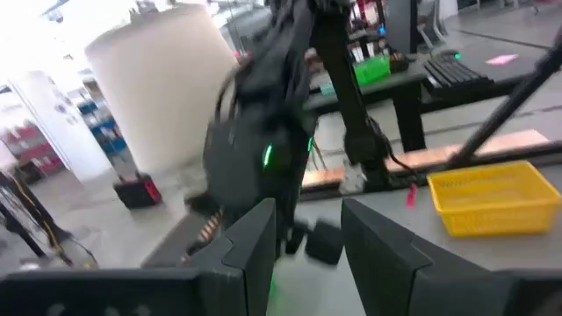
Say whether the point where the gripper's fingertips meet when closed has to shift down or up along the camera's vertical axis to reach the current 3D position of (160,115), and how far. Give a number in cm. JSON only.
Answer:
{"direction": "up", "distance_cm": 8.7}

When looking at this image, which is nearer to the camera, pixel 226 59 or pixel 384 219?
pixel 384 219

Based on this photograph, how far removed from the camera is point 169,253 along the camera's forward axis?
8.249 ft

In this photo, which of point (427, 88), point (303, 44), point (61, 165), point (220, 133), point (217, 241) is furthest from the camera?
point (61, 165)

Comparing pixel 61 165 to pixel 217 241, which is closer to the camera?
pixel 217 241

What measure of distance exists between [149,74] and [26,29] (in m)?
5.901

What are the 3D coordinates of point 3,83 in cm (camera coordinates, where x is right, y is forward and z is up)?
(-457.8, 460.1, 125.5)

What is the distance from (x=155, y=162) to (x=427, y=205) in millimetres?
508

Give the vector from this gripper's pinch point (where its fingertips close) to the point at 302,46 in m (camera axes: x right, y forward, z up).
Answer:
(0.013, 0.244, 0.162)

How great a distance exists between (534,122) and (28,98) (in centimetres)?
688.8

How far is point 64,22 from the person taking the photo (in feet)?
15.129

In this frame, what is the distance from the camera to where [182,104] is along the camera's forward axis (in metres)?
0.424

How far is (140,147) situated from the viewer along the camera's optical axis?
1.477ft

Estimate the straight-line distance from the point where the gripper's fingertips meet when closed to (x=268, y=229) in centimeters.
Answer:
3.1

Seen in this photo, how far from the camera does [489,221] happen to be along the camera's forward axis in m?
0.432

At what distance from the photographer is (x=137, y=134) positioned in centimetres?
44.1

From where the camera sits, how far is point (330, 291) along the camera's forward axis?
458 mm

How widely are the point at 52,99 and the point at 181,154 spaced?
5973 mm

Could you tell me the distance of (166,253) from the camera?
253.3 centimetres

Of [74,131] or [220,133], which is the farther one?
[74,131]

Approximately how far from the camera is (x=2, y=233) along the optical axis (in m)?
3.595

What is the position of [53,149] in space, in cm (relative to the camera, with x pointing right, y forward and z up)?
(-423.6, 516.6, 20.2)

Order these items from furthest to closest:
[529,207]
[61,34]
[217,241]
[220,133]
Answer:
[61,34] > [529,207] > [220,133] > [217,241]

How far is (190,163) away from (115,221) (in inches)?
152.27

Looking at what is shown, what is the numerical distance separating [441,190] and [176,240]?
257.8 centimetres

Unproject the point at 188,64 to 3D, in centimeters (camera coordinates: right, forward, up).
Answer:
(-14.1, 42.1, 14.3)

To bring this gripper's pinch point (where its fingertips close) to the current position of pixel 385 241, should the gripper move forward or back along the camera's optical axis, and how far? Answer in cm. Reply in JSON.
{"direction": "back", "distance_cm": 3.9}
